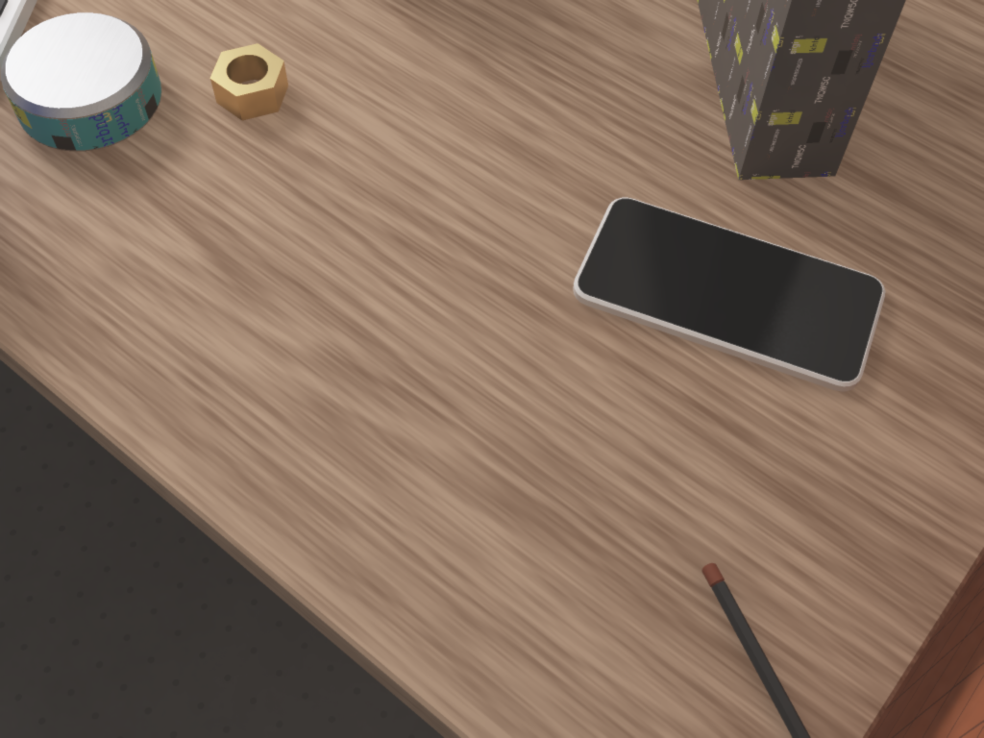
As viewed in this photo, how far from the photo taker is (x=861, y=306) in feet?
2.008

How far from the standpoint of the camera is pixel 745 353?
0.597 meters

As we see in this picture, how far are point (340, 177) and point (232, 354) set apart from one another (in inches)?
5.13

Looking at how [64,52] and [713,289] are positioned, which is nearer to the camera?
[713,289]

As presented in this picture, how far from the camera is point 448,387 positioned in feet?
1.940

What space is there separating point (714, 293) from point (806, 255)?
59 mm

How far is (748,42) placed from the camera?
0.634 meters

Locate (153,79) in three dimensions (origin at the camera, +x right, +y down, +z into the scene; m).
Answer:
(-0.198, -0.169, 0.673)

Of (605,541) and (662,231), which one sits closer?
(605,541)

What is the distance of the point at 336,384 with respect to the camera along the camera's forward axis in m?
0.591

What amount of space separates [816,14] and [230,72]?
0.338 metres

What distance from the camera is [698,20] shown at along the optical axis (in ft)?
2.420

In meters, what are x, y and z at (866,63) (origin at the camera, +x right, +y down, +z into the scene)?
(0.193, -0.157, 0.595)

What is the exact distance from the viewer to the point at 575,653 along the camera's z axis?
519mm

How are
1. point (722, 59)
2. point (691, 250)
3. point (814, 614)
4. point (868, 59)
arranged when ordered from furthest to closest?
point (722, 59), point (691, 250), point (868, 59), point (814, 614)

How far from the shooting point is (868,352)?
59.8 cm

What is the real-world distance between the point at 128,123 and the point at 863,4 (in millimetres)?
405
